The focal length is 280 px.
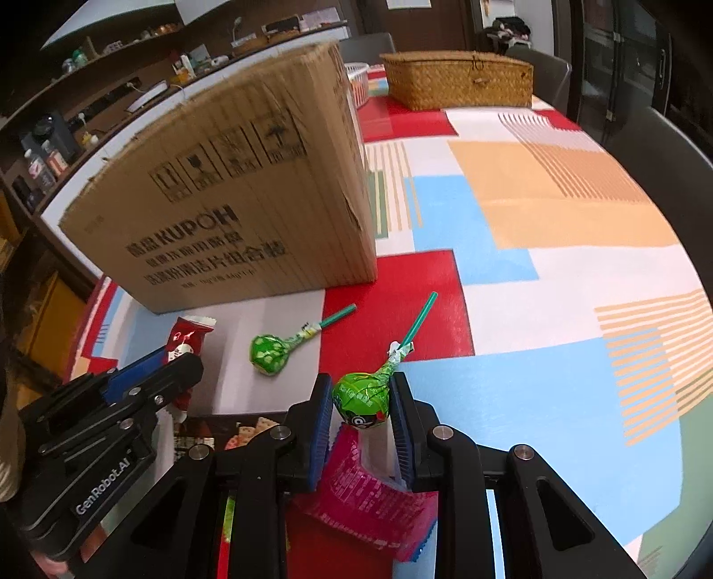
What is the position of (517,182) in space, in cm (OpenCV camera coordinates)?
(15.8, -12.5, 22.3)

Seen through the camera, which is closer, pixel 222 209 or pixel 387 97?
pixel 222 209

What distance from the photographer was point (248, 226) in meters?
0.138

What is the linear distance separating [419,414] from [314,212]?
10.5 centimetres

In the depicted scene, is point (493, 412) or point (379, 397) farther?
point (493, 412)

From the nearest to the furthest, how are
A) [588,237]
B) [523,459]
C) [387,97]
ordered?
[523,459], [588,237], [387,97]

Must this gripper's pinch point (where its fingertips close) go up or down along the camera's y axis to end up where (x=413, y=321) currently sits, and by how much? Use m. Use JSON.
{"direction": "up", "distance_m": 0.027}

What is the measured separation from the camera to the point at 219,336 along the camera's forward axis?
198mm

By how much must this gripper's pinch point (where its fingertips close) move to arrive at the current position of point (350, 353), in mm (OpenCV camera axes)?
(-8, -7, 40)

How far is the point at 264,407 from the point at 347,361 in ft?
0.204

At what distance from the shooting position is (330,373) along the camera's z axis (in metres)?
0.165

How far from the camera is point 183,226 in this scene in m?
0.131

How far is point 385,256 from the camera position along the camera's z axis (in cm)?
20.4

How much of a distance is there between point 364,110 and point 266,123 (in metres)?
0.415

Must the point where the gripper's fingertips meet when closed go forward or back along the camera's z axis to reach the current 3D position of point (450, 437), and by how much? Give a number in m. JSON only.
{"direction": "back", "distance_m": 0.058}

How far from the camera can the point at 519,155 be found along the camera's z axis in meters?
0.249

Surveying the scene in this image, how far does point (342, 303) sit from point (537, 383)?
5.40 inches

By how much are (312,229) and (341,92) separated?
80mm

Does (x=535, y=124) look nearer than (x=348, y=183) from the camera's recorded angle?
No

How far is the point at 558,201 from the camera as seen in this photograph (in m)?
0.201

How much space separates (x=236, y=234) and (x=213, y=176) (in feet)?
0.137

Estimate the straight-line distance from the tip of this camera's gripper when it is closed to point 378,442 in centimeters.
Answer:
3.9

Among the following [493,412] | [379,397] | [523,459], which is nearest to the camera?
[523,459]

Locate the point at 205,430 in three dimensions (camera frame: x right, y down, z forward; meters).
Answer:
(-0.100, 0.079, 0.144)

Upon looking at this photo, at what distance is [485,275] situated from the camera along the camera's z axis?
178mm

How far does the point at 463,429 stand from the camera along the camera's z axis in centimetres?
13.1

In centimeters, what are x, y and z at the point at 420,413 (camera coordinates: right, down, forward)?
(2.0, 3.5, 8.5)
